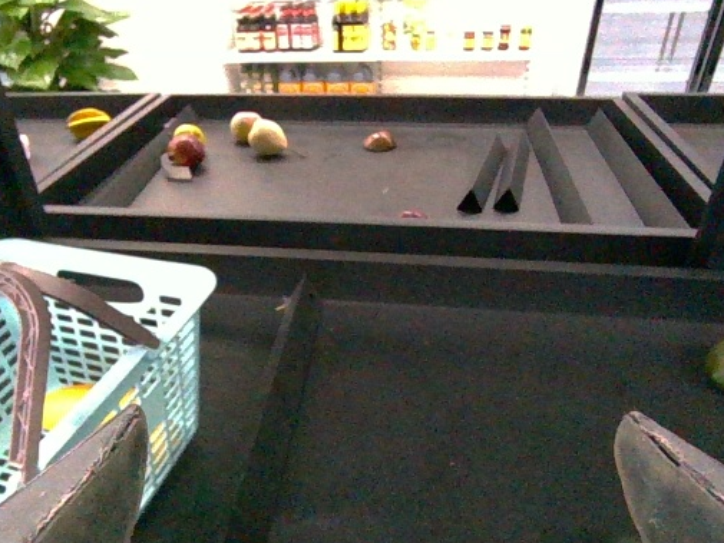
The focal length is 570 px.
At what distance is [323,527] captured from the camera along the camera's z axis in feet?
1.735

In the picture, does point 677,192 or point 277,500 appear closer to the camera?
point 277,500

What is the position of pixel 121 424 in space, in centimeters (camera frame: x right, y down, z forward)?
(-3.8, 2.4, 8.7)

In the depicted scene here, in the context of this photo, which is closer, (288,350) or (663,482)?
(663,482)

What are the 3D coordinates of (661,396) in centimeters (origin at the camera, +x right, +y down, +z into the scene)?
(35.2, 14.7, 67.8)

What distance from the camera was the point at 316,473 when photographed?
58.4 cm

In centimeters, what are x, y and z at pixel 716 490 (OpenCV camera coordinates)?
(4.8, 3.0, 7.8)

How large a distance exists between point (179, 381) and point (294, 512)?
17.0 centimetres

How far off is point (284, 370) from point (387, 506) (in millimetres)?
181

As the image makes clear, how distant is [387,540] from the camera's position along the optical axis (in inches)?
20.32

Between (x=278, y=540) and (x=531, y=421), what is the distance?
0.310m

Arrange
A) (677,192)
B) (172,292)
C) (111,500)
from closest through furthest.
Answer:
(111,500), (172,292), (677,192)

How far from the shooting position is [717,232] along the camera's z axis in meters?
0.784

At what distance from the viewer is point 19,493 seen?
7.1 cm

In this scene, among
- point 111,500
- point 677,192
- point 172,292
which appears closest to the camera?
point 111,500

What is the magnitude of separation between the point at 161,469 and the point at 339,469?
18.1 cm

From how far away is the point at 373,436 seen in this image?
0.630 m

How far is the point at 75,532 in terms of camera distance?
0.236 ft

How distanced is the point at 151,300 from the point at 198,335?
0.479 ft

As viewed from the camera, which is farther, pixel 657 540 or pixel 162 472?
pixel 162 472

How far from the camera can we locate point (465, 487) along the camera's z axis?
570 mm

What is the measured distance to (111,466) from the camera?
0.264 feet

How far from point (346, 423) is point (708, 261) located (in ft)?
1.809
